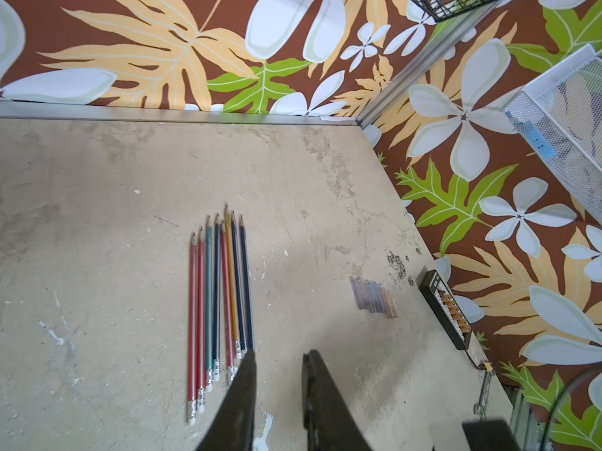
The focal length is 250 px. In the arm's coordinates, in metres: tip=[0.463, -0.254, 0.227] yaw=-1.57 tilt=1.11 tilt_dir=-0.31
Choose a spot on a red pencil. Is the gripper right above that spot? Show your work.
Red pencil: pixel (193, 241)
Going straight down, the gripper lands at: (169, 382)
Offset right in the picture ≈ -0.003 m
Offset up in the picture ≈ 0.140 m
Picture right, in the arm's axes = (cos(yaw), sin(yaw)) = (cos(-1.57), sin(-1.57)) = (0.001, -1.000)
Picture up, in the arm's axes = (-sin(yaw), cos(yaw)) = (1.000, 0.001)
Move = offset right × picture right + offset up × picture up = -0.003 × (0.001, -1.000) + 0.140 × (1.000, 0.001) = (0.140, 0.003) m
Goal = tip + move = (0.463, -0.254) + (0.140, 0.003) = (0.603, -0.251) m
Length of the move = √(0.140² + 0.003²) = 0.140 m
Lined up (within 0.02 m)? 0.140 ≥ 0.02, so no
